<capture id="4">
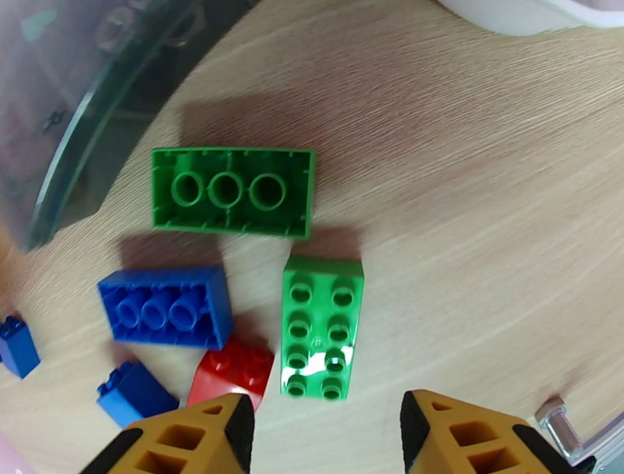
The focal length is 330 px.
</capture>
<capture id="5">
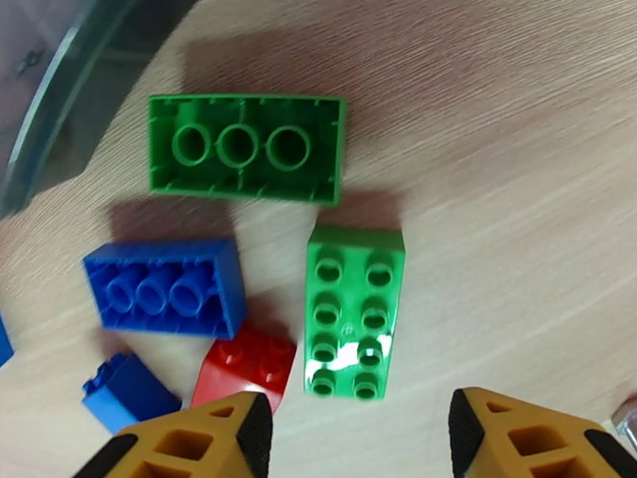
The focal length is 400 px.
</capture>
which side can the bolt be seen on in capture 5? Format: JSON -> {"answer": "right"}
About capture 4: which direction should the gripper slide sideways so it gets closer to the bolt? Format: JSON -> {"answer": "right"}
